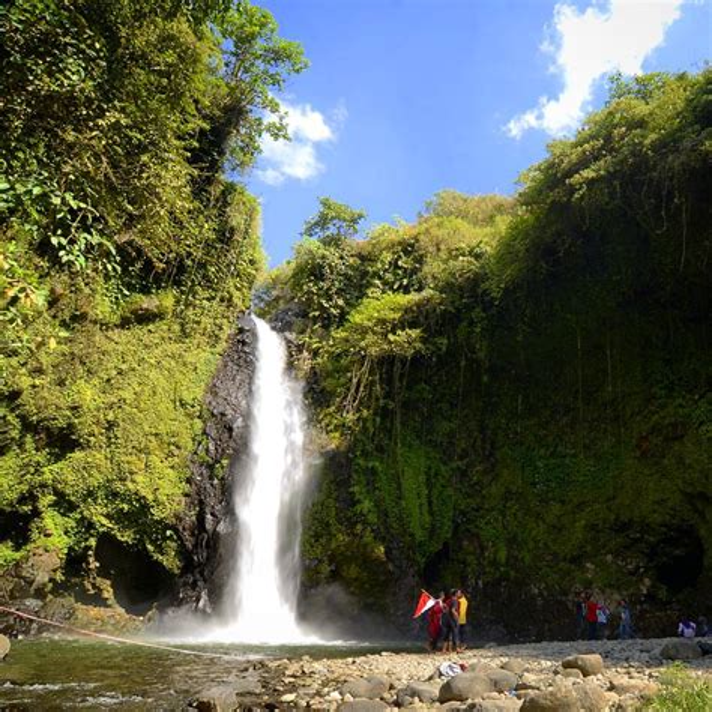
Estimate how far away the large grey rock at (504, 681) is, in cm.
684.4
